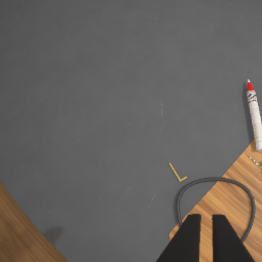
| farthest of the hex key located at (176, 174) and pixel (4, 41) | pixel (4, 41) |
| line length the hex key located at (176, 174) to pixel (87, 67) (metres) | 0.304 |
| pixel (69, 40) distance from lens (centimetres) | 56.4 |
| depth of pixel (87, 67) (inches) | 20.1 |
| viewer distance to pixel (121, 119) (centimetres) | 44.0 |
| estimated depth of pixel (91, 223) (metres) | 0.378 |
